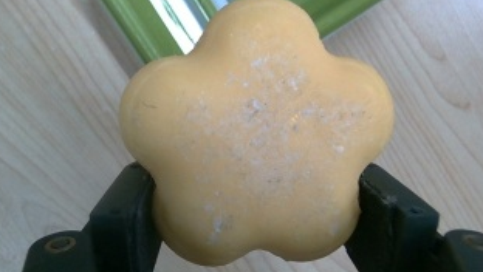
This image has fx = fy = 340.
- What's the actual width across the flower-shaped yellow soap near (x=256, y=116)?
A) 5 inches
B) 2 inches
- B
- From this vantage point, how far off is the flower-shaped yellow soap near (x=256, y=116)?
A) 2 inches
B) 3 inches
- B
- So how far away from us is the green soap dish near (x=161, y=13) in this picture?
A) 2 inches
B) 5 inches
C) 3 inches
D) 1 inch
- B
